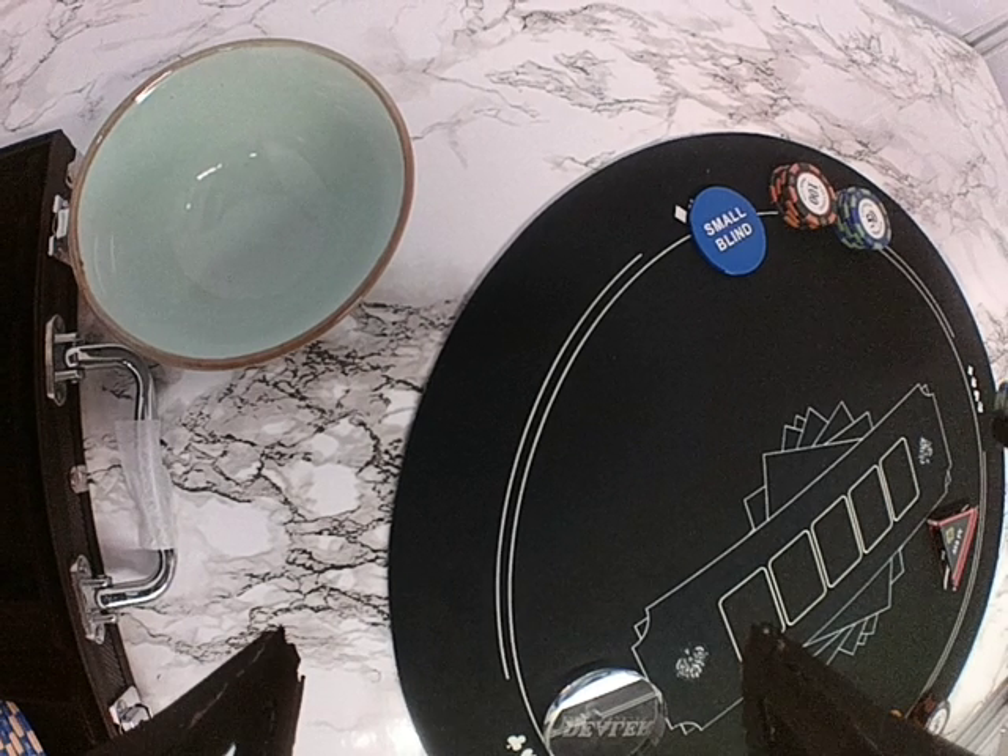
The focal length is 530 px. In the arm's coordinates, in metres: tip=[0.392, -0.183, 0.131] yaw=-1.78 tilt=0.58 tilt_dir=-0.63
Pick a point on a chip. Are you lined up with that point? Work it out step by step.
Chip: pixel (804, 196)
Going straight down, the gripper lands at: (444, 548)
Offset right in the image ≈ 0.198 m
Offset up in the image ≈ 0.174 m
Image right, in the arm's axes = (cos(yaw), sin(yaw)) = (cos(-1.78), sin(-1.78)) = (-0.208, -0.978)
Image up, in the arm's axes = (-sin(yaw), cos(yaw)) = (0.978, -0.208)
Move = offset right * image right + offset up * image up = 0.198 * (-0.208, -0.978) + 0.174 * (0.978, -0.208) = (0.129, -0.230) m
New position = tip + move = (0.392, -0.183) + (0.129, -0.230) = (0.521, -0.413) m
Distance to move = sqrt(0.129^2 + (-0.230)^2) = 0.264 m
Lined up (within 0.02 m)? 0.264 >= 0.02, so no
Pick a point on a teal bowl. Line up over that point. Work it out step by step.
Teal bowl: pixel (243, 192)
Going straight down, the gripper lands at: (444, 548)
Offset right in the image ≈ -0.081 m
Offset up in the image ≈ 0.137 m
Image right, in the arm's axes = (cos(yaw), sin(yaw)) = (cos(-1.78), sin(-1.78)) = (-0.208, -0.978)
Image up, in the arm's axes = (-sin(yaw), cos(yaw)) = (0.978, -0.208)
Move = offset right * image right + offset up * image up = -0.081 * (-0.208, -0.978) + 0.137 * (0.978, -0.208) = (0.151, 0.051) m
New position = tip + move = (0.392, -0.183) + (0.151, 0.051) = (0.543, -0.132) m
Distance to move = sqrt(0.151^2 + 0.051^2) = 0.159 m
Lined up before moving (within 0.02 m)? 0.159 >= 0.02, so no
